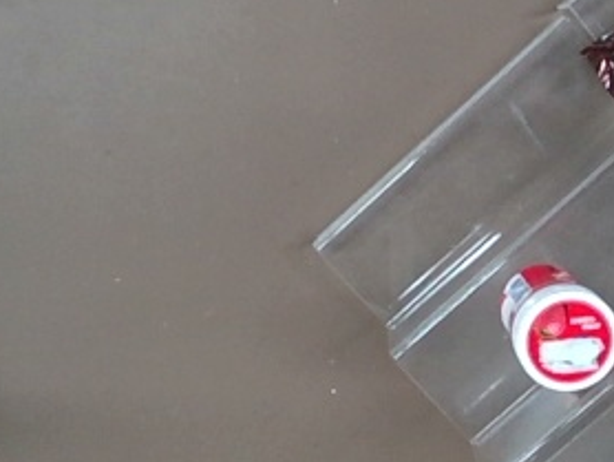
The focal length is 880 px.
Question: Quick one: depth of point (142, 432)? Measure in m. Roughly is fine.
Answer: 0.66 metres

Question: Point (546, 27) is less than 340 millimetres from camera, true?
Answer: no

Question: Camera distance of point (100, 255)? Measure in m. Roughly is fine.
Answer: 0.64 metres

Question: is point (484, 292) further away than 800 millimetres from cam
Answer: no

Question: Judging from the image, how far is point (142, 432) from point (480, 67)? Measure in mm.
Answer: 358 millimetres

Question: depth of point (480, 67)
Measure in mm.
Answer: 589 millimetres

